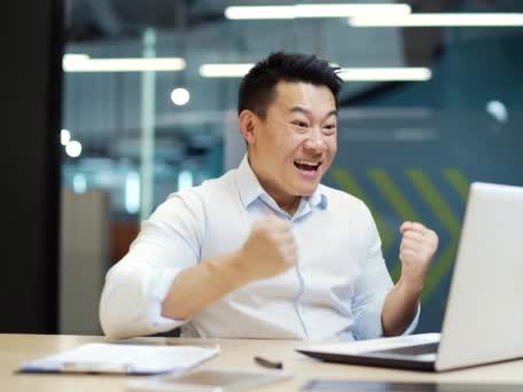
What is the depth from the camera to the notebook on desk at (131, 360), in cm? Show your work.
Opposite edges: (37, 359), (211, 358)
Real size across the line of sight ~ 32.0 cm
Size in pixels = sqrt((211 - 37)**2 + (359 - 358)**2) = 174 px
Focal length ~ 960 px
Distance = focal length * real size / size in pixels = 960 * 32.0 / 174 = 176.6 cm
